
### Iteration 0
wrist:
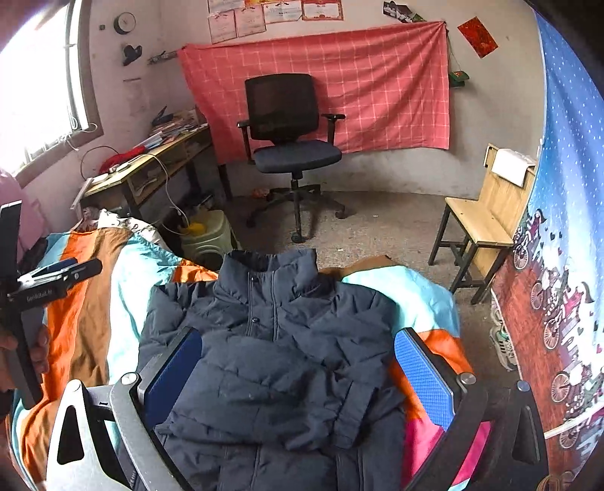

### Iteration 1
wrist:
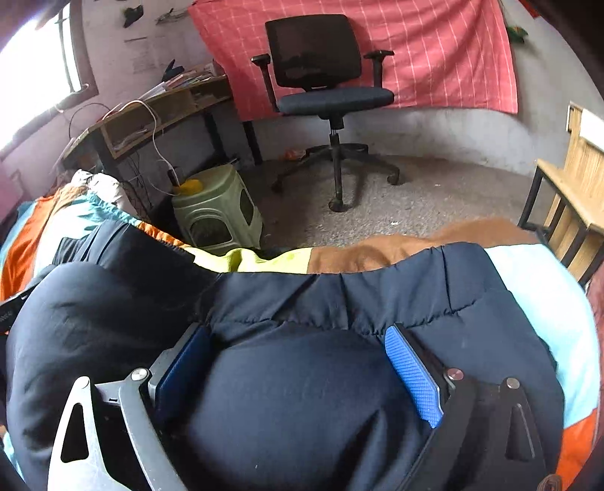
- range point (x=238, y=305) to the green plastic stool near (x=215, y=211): 67 cm.
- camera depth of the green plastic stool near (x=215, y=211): 73 cm.
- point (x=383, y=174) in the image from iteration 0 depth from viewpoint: 169 cm.
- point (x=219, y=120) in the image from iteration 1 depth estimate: 140 cm.
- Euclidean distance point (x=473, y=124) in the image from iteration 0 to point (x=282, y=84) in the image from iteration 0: 153 cm.
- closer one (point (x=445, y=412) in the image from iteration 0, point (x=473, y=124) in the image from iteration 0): Point (x=445, y=412) in the image from iteration 0.
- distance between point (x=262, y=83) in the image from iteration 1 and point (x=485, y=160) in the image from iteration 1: 154 cm.
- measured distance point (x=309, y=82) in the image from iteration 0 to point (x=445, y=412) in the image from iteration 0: 166 cm.
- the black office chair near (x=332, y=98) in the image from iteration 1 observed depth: 75 cm.
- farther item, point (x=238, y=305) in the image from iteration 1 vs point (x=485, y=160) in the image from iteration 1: Point (x=485, y=160) in the image from iteration 1.
